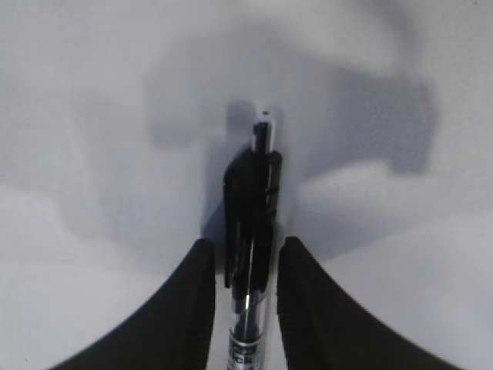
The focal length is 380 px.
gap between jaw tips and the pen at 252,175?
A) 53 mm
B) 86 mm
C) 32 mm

C)

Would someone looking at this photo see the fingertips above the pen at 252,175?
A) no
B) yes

A)

